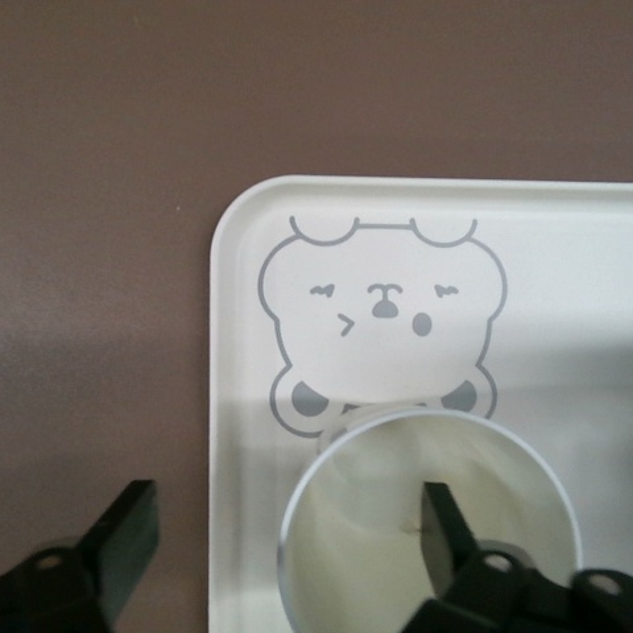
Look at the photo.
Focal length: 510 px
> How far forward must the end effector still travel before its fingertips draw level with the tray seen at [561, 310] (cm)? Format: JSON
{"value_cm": 5.8}
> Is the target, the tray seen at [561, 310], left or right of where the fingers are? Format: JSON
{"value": "right"}
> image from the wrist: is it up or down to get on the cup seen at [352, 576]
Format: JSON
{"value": "down"}
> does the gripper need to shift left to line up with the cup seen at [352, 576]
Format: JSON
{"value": false}
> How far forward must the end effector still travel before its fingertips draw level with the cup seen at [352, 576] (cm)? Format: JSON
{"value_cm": 2.6}
